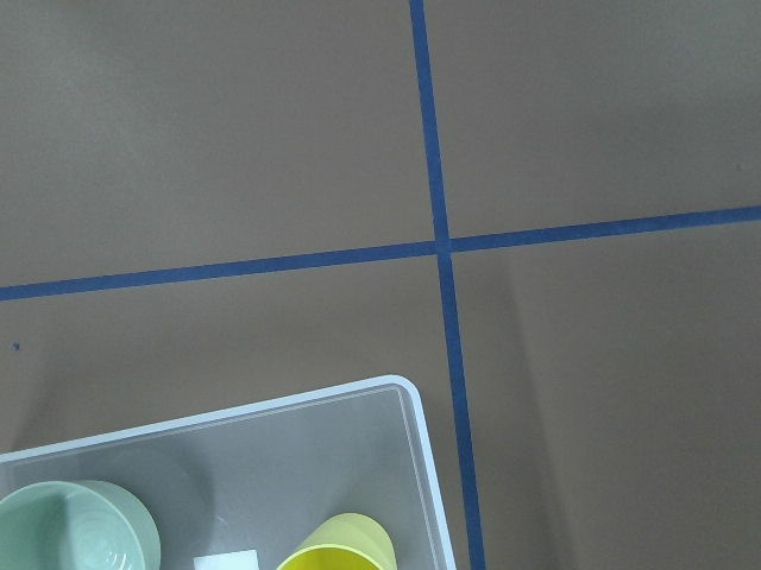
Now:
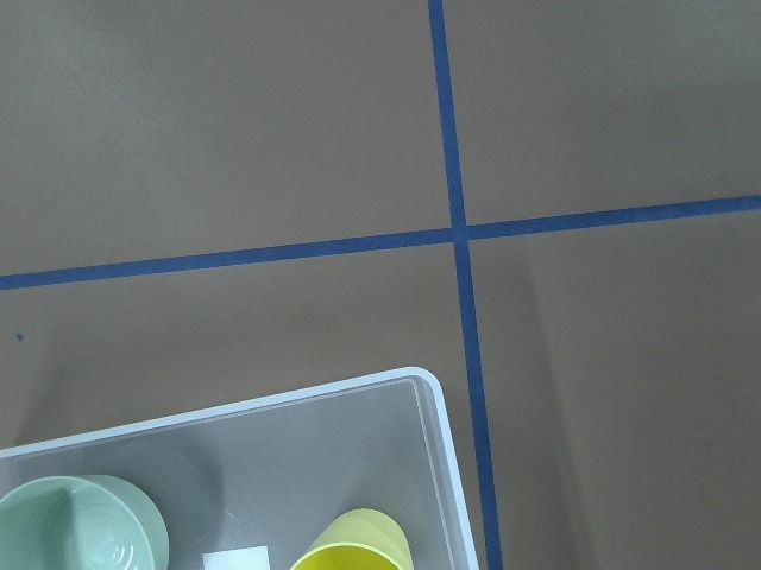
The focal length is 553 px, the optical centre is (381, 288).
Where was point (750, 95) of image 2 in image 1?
[722, 113]
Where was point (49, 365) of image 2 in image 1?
[45, 373]
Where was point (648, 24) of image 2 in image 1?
[623, 45]
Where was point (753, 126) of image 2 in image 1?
[724, 143]
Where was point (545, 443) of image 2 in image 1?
[525, 449]
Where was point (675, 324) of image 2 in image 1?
[651, 334]
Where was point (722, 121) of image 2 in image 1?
[694, 138]
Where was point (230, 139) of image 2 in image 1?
[222, 155]
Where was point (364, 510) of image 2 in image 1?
[350, 514]
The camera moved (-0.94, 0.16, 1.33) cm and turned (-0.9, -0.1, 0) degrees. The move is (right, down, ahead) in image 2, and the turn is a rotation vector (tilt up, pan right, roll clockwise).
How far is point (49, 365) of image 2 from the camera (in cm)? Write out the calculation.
Same point in image 1: (45, 373)
Lens distortion: small
With the camera's turn undone = (45, 373) rotated by (0.9, 0.1, 0) degrees = (47, 364)
Shift in x = 47 − 49 = -2 px, too small to triangulate
Depth ≈ 39.1 cm
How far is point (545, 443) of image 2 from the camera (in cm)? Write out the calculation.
Same point in image 1: (525, 449)
Lens distortion: small
With the camera's turn undone = (525, 449) rotated by (0.9, 0.1, 0) degrees = (525, 440)
Shift in x = 525 − 545 = -20 px
Pixels from centre = 525 − 381 = 144 px
Depth = (focal length × move right − pixels from centre × move ahead) ÷ shift = (553 × (-0.94) − 144 × 1.33) ÷ (-20) = (-519.82 − 191.52) ÷ (-20) = -711.34 ÷ (-20) = 35.6 cm
